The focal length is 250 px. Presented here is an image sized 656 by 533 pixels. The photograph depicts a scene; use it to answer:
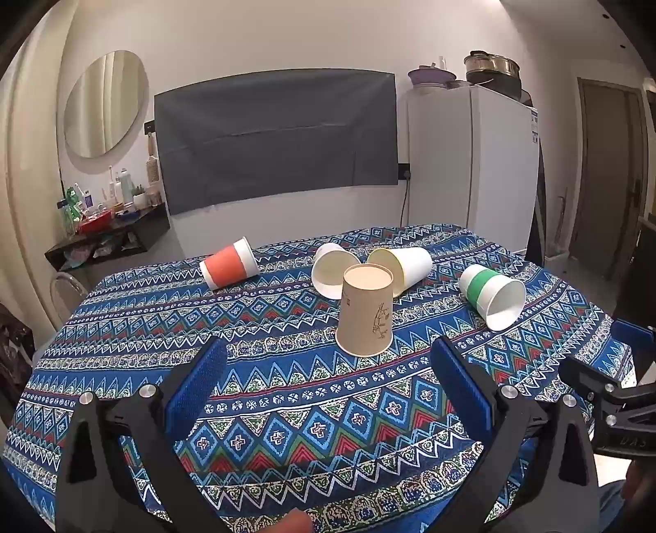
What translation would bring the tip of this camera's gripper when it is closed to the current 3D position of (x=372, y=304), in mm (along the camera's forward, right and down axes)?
(111, 45, 2)

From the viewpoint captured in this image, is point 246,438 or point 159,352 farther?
point 159,352

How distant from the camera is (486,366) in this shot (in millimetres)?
230

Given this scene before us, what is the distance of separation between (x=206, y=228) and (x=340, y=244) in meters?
0.841

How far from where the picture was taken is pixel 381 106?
105.2 cm

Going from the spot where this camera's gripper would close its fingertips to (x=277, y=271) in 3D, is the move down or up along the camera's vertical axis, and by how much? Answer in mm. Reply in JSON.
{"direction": "up", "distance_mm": 28}

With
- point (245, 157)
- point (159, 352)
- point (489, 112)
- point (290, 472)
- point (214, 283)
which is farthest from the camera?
point (245, 157)

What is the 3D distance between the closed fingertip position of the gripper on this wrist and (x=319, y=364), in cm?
15.1

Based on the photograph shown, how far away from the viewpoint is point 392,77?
0.986m

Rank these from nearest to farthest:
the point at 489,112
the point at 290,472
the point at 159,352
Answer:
the point at 290,472, the point at 159,352, the point at 489,112

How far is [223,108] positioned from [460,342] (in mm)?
1195

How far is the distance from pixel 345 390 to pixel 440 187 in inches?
40.92

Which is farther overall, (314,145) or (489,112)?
(314,145)

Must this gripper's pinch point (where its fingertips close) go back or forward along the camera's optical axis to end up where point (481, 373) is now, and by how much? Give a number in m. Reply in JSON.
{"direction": "back", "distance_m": 0.055}

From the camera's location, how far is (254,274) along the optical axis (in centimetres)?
42.2

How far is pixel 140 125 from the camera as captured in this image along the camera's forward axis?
2.654 feet

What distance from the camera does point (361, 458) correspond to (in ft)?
0.525

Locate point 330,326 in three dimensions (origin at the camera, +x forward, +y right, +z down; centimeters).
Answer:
(31.8, 0.4, 7.6)

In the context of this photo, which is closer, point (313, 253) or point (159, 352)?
point (159, 352)

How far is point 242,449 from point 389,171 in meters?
1.291

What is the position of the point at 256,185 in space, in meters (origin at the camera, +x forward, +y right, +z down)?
(1.092, -0.324, -0.374)

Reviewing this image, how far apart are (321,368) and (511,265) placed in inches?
17.24

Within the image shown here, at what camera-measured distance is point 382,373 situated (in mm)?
244

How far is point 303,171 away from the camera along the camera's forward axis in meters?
1.113

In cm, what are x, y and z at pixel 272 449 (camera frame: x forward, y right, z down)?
(17.1, -4.6, 15.5)

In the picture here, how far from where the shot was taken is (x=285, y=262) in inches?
19.14

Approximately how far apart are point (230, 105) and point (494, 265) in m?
1.150
